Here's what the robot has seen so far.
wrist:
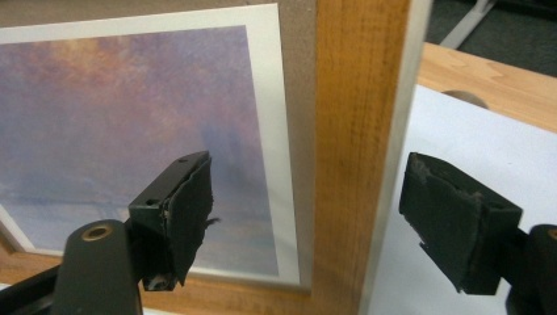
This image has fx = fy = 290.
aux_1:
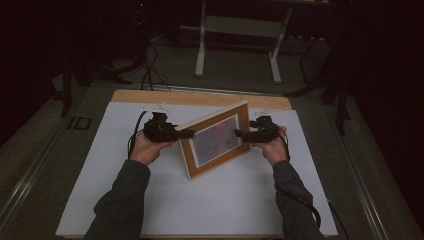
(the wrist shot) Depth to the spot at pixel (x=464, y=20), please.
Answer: roughly 129 cm
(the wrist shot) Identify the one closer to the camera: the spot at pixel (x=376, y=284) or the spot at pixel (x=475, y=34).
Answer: the spot at pixel (x=376, y=284)
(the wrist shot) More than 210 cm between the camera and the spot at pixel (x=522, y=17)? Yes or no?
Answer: no
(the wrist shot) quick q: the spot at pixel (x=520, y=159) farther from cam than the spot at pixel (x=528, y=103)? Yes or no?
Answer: no
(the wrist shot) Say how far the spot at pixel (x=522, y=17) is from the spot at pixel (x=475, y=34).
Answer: roughly 25 cm
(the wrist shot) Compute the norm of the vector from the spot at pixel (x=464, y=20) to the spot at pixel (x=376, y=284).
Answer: roughly 153 cm
